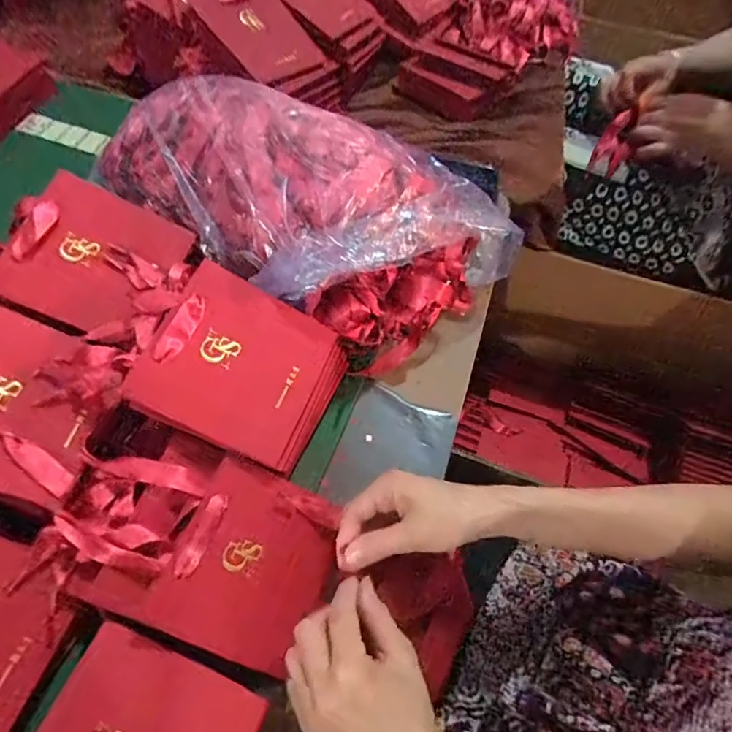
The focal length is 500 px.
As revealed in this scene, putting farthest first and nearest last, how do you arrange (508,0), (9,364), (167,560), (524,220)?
1. (508,0)
2. (524,220)
3. (9,364)
4. (167,560)

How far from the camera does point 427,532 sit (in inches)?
15.08

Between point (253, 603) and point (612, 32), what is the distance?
4.325 ft

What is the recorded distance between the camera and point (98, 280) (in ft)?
1.548

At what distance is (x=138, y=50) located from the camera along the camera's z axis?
74.6cm

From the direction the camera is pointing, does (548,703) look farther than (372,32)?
No

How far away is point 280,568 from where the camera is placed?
0.413 metres

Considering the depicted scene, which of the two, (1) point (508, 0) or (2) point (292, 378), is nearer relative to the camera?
(2) point (292, 378)

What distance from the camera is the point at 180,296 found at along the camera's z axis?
0.429 meters

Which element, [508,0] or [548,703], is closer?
[548,703]

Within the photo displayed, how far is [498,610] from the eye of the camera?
495mm

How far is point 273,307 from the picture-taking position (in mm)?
451

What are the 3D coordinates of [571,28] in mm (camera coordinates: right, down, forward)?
(368, -604, 886)

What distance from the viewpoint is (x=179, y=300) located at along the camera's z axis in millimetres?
427

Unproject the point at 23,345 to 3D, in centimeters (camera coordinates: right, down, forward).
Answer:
(-29.5, -1.8, 42.6)

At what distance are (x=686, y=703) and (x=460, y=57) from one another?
2.674 ft

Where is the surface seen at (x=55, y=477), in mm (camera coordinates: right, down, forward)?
(-254, 91, 406)

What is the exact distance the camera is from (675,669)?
32.7 centimetres

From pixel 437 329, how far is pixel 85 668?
0.451 m

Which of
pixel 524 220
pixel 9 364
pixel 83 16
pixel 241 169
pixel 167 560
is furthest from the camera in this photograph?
pixel 83 16

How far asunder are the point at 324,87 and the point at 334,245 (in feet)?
1.405

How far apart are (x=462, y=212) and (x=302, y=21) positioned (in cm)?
44.3

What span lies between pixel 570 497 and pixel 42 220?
0.528m
